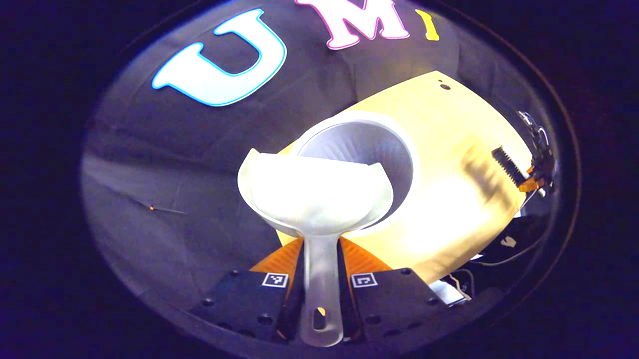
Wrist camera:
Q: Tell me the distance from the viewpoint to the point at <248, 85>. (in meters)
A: 0.281m
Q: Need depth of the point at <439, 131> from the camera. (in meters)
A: 0.400m
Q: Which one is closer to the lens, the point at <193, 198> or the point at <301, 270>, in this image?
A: the point at <301, 270>
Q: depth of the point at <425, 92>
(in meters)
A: 0.442m
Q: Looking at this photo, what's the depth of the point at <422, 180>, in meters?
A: 0.404m
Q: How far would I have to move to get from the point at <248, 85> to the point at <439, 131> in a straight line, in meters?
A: 0.590m
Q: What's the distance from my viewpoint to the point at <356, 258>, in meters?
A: 0.100m
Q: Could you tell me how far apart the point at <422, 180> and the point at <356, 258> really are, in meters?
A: 0.419m
